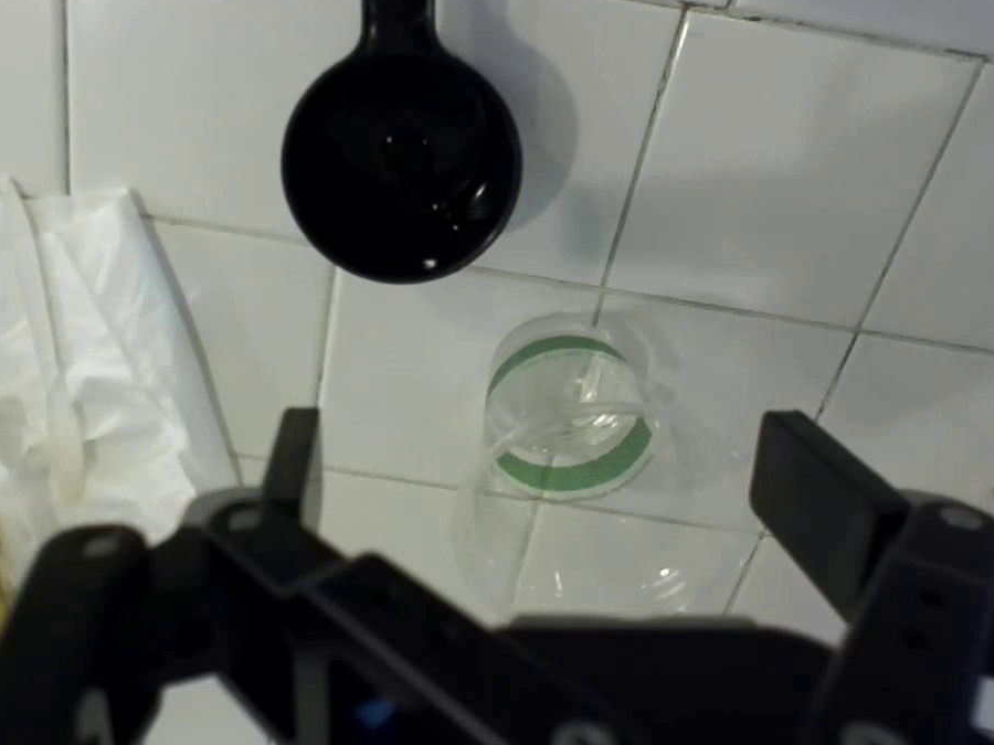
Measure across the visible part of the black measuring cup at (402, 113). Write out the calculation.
Actual size ≈ 7.0 cm
Opposite edges: (280, 171), (483, 76)
Size in the image = √((483 − 280)² + (171 − 76)²) = 224 px
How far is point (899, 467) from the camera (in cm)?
37.7
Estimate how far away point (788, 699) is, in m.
0.084
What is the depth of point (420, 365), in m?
0.361
